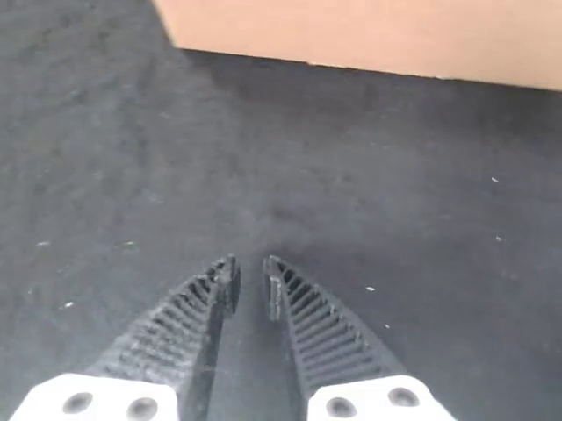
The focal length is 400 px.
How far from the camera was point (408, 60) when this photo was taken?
0.493ft

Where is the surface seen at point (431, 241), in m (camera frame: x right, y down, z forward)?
(0.057, 0.013, 0.146)

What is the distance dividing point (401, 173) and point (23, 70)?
0.499 feet

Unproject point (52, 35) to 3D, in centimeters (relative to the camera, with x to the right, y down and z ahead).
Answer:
(-8.9, -6.8, 15.9)

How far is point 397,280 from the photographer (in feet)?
0.472

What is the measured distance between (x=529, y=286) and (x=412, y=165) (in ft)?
0.195

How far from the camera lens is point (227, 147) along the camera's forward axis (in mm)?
152

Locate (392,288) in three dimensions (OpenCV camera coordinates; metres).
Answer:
(0.042, 0.029, 0.143)

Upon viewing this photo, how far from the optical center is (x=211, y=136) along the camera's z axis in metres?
0.153

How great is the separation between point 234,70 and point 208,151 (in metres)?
0.034

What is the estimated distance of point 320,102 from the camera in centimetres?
15.5

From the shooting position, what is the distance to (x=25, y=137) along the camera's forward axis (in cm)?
15.3

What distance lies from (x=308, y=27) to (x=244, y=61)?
3.0 cm

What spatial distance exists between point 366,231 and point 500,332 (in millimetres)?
58

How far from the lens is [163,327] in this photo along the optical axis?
0.095 meters

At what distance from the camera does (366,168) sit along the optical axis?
0.150 m

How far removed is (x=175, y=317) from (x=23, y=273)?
0.082 meters

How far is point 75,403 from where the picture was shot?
7.4 cm
